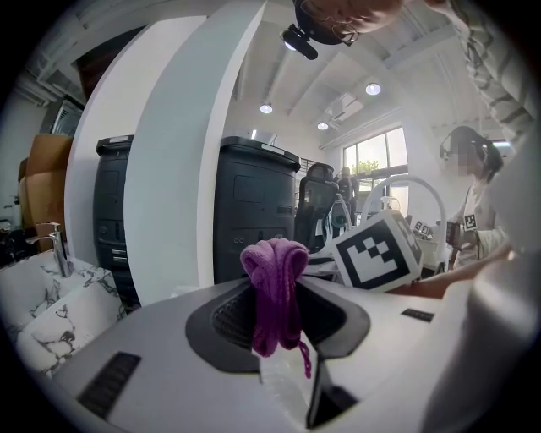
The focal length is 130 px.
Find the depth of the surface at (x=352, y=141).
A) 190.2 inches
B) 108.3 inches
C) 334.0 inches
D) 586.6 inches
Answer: A)
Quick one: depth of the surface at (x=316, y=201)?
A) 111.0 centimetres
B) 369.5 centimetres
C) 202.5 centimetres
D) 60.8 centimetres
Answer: A)
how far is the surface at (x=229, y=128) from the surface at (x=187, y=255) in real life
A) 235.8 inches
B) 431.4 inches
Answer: A)
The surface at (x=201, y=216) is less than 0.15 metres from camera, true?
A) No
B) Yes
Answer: A)
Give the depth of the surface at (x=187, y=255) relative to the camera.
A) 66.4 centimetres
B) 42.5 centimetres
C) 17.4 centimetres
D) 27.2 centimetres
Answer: D)
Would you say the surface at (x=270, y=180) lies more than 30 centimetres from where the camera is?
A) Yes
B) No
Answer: A)
